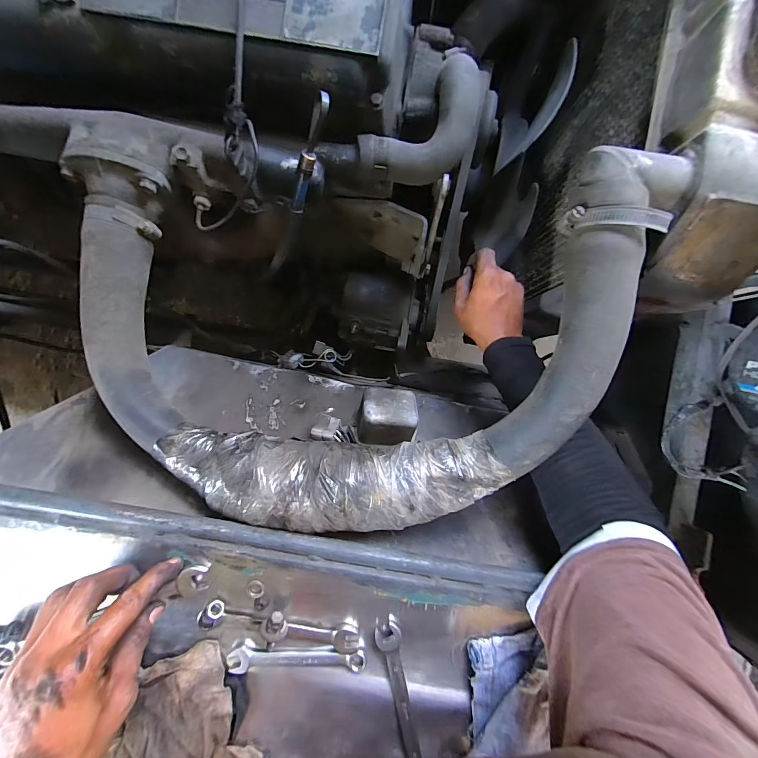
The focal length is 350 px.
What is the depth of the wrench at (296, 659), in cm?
32.2
